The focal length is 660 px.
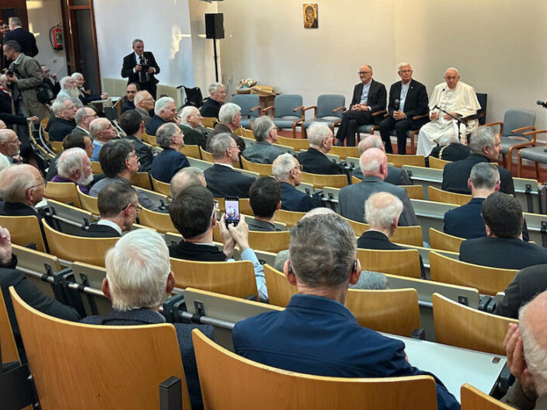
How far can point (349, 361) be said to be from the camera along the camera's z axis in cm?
189

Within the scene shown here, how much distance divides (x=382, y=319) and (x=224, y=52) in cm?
1180

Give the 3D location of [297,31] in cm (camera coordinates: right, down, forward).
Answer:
(46, -336, 1278)

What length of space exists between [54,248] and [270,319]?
2.11m

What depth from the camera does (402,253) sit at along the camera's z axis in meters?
3.42

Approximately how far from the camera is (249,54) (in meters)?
13.6

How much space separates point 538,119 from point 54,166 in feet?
21.7

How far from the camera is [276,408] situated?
1.78 meters

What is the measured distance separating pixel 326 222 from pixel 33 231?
8.12 ft

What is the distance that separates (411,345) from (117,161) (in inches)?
131

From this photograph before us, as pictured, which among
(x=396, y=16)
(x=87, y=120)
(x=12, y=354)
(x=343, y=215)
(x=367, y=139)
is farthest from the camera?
(x=396, y=16)

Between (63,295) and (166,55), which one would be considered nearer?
(63,295)

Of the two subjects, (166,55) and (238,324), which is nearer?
(238,324)

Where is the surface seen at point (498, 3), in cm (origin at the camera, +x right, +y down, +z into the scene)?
(328, -294, 965)

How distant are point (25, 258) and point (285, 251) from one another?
4.56ft

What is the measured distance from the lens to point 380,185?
16.0ft

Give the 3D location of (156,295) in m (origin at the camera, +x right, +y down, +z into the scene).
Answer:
(-0.42, 0.33, 2.37)

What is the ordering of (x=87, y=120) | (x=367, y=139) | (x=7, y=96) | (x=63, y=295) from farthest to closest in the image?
(x=7, y=96)
(x=87, y=120)
(x=367, y=139)
(x=63, y=295)

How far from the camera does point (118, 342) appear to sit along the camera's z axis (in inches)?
80.8

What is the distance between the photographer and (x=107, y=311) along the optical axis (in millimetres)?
3228

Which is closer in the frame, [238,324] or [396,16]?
[238,324]

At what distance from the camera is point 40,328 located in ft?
7.19

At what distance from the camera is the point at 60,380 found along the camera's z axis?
2.20 m
